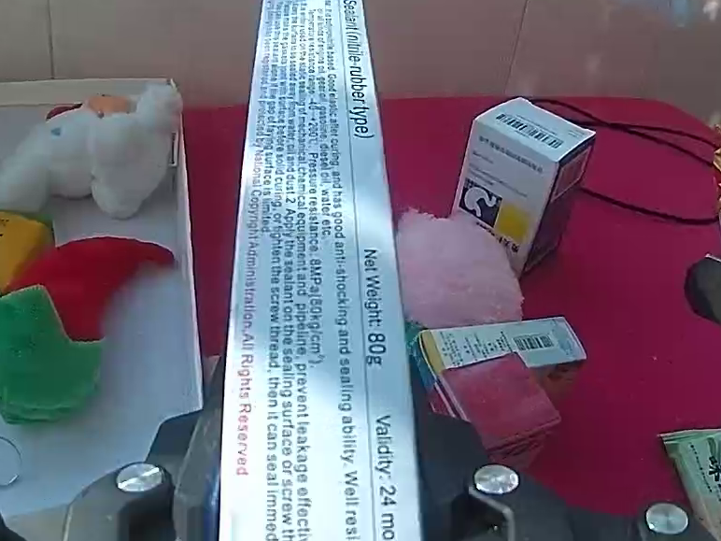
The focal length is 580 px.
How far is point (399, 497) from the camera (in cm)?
7.4
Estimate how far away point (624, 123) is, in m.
0.49
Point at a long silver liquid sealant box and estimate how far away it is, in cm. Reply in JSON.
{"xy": [319, 297], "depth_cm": 9.5}
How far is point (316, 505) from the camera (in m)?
0.07
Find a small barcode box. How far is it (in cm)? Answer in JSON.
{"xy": [501, 344], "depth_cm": 21.2}
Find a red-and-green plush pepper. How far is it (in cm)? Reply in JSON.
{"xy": [53, 325], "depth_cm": 17.6}
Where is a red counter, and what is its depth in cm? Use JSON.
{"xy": [632, 381], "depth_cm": 24.5}
